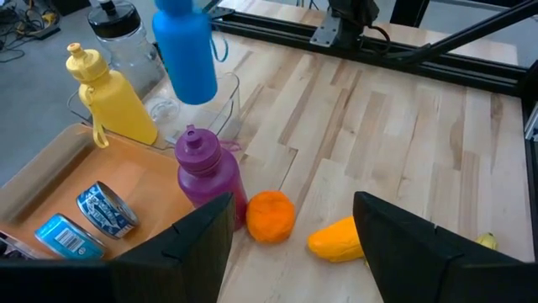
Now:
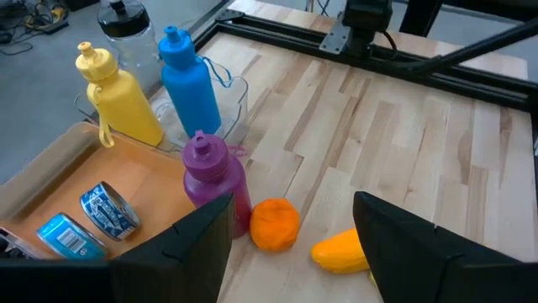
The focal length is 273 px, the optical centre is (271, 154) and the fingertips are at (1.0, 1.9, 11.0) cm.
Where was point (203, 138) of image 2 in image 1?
[194, 132]
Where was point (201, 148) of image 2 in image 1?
[193, 142]
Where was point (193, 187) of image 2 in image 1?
[188, 182]
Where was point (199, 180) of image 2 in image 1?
[192, 174]
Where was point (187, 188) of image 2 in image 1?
[181, 184]
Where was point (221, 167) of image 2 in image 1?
[214, 161]
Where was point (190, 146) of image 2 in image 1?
[182, 141]
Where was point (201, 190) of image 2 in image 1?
[195, 184]
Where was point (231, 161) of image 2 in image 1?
[224, 154]
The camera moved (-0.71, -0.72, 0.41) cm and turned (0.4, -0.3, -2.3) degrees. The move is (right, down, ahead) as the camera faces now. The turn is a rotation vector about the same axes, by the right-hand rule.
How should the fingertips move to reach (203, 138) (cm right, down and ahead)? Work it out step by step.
In image 1: (194, 132)
Lens distortion: small
Without the rotation = (194, 132) rotated by (-0.4, 0.3, 2.3) degrees = (196, 131)
Shift in x = 196 - 203 = -7 px, too small to triangulate
Depth by eye ≈ 26.8 cm
Right of the camera = (x - centre x) * depth / focal length = (203 - 271) * 26.8 / 273 = -6.7 cm
Down from the camera = (y - centre y) * depth / focal length = (138 - 154) * 26.8 / 273 = -1.6 cm
Offset = (right, down, depth) - fingertips = (-6.7, -1.6, 26.8) - (1.0, 1.9, 11.0) = (-7.7, -3.5, 15.8) cm
Between the fingers? no
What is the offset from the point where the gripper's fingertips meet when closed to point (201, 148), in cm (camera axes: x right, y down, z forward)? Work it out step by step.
In image 1: (193, 142)
Lens distortion: small
Without the rotation = (193, 142) rotated by (-0.4, 0.3, 2.3) degrees = (195, 141)
Shift in y = 141 - 148 = -7 px, too small to triangulate
Depth by eye ≈ 26.4 cm
Right of the camera = (x - centre x) * depth / focal length = (201 - 271) * 26.4 / 273 = -6.8 cm
Down from the camera = (y - centre y) * depth / focal length = (148 - 154) * 26.4 / 273 = -0.6 cm
Offset = (right, down, depth) - fingertips = (-6.8, -0.6, 26.4) - (1.0, 1.9, 11.0) = (-7.8, -2.5, 15.4) cm
Between the fingers? no
